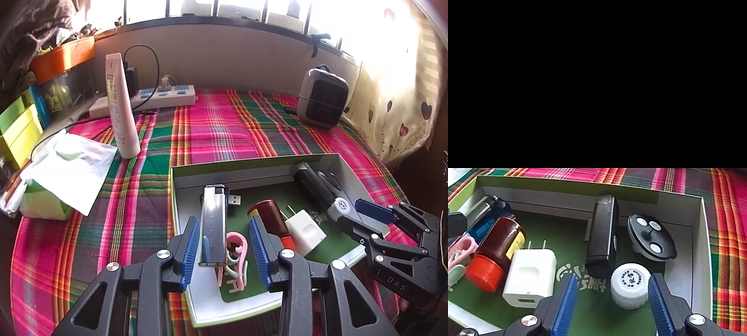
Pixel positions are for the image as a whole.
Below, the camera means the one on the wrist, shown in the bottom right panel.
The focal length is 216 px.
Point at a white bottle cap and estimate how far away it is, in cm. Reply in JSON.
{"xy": [630, 285], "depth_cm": 13.3}
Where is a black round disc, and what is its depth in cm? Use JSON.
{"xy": [651, 236], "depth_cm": 16.0}
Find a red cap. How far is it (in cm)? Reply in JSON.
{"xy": [486, 273], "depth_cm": 13.1}
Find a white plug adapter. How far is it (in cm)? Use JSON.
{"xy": [530, 275], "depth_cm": 13.6}
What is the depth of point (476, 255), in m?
0.137
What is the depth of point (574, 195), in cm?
19.8
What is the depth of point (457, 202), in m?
0.188
